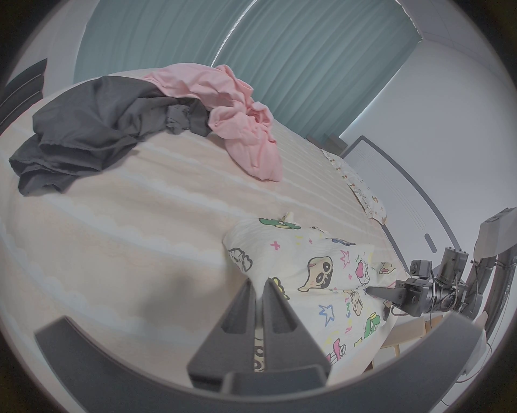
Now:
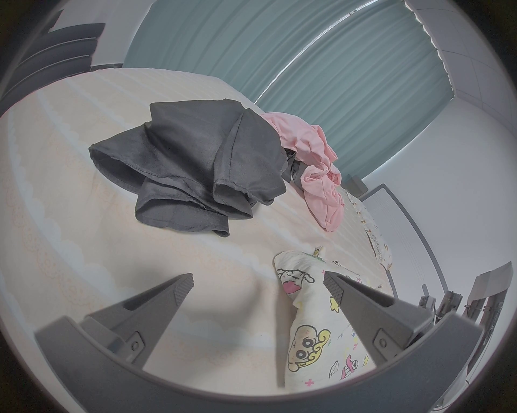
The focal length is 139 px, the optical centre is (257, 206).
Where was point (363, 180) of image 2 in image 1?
[340, 136]
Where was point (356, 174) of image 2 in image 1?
[332, 132]
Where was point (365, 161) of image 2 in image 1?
[339, 116]
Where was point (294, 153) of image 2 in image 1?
[196, 101]
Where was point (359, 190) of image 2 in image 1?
[338, 148]
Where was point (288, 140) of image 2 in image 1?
[176, 87]
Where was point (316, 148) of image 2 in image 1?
[223, 87]
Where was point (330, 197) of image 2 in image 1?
[247, 134]
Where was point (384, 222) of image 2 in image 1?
[370, 174]
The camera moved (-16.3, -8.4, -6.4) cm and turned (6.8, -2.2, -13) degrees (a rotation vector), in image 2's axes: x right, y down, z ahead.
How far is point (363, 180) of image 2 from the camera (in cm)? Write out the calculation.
In image 1: (340, 136)
Lens distortion: too large to triangulate
Depth by eye: about 160.6 cm
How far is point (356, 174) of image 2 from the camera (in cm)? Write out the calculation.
In image 1: (332, 132)
Lens distortion: too large to triangulate
Depth by eye: about 164.2 cm
